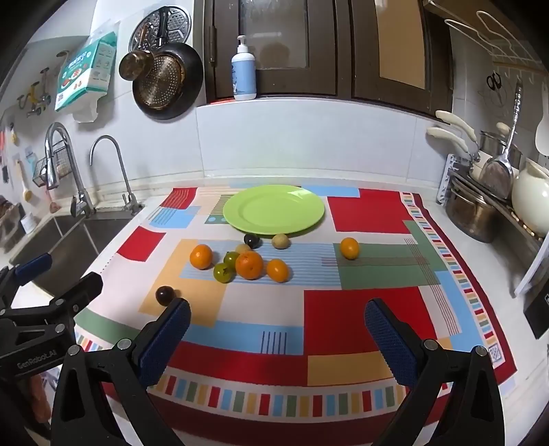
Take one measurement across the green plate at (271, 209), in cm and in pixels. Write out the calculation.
Real span: about 21.7 cm
Opposite edges: (223, 209), (324, 209)
Span in pixels = 324 - 223 = 101 px
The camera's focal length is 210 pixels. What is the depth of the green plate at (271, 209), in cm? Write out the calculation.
Distance = focal length * real span / span in pixels = 210 * 21.7 / 101 = 45.1 cm
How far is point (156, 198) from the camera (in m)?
0.57
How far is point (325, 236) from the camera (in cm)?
39.4
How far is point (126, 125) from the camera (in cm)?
46.5
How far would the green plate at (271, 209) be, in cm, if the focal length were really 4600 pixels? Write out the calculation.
Distance = focal length * real span / span in pixels = 4600 * 21.7 / 101 = 988.3 cm
